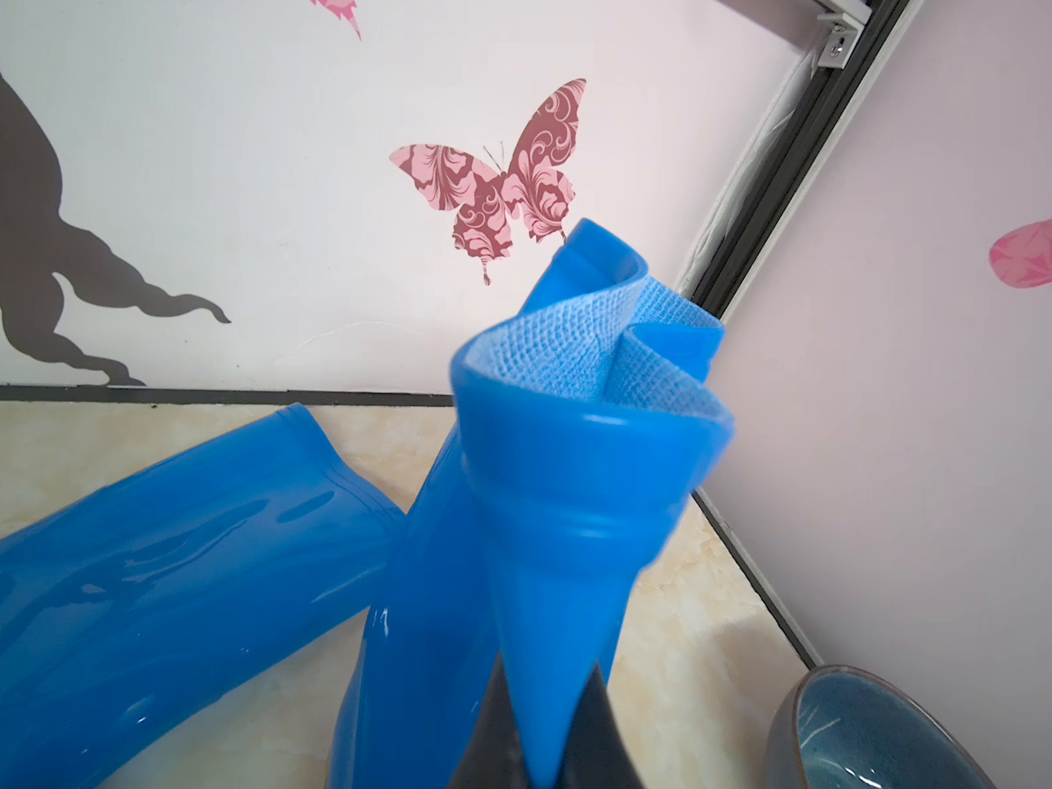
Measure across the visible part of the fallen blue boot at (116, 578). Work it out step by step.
True size ≈ 13.5 cm
Opposite edges: (81, 500), (182, 722)
Size in pixels = √((182 - 81)² + (722 - 500)²) = 244 px
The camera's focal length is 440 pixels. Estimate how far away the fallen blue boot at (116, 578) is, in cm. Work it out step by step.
Distance = focal length × true size / size in pixels = 440 × 13.5 / 244 = 24.3 cm
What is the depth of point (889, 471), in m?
0.399
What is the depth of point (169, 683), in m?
0.210
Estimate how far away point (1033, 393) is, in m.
0.319
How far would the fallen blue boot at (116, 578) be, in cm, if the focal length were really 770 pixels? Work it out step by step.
Distance = focal length × true size / size in pixels = 770 × 13.5 / 244 = 42.6 cm
